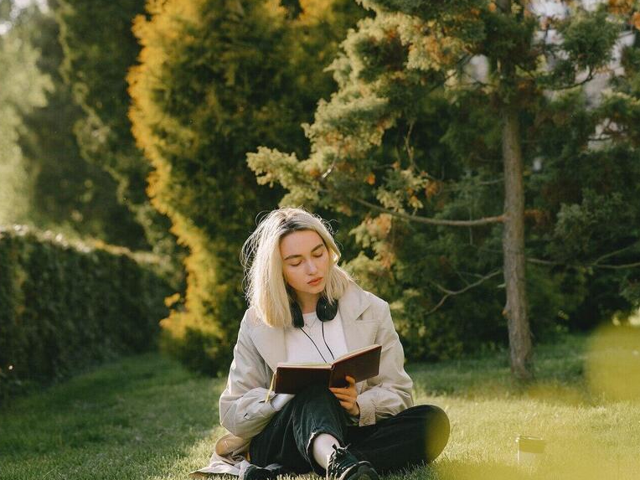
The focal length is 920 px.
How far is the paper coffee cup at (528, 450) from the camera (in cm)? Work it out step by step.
Edges: (528, 435), (528, 466)
Physical size ≈ 14.8 cm
Apparent size = 466 - 435 = 31 px
Depth = focal length * physical size / apparent size = 920 * 14.8 / 31 = 439.2 cm
